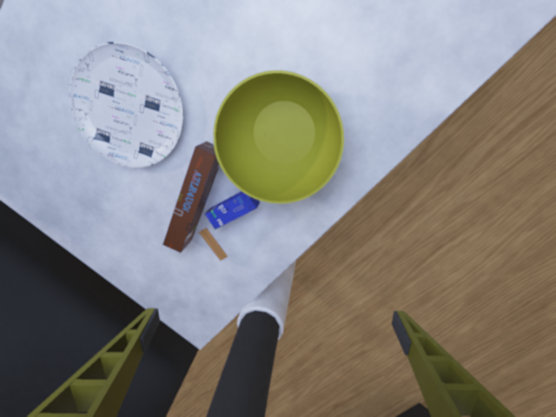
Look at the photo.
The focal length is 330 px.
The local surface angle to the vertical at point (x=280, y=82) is 31°.
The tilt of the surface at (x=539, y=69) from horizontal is 0°.
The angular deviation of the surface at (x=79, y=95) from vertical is 57°.
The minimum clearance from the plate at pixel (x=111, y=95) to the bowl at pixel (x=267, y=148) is 3.1 inches.
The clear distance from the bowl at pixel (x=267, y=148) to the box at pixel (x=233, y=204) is 1.0 inches.
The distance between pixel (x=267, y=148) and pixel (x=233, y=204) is 4.1 inches.
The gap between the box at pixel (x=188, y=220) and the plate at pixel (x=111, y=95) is 1.5 inches.
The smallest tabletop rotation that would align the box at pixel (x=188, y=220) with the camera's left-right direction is 66°.
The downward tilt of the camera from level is 68°.
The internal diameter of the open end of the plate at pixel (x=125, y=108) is 7.2 inches.
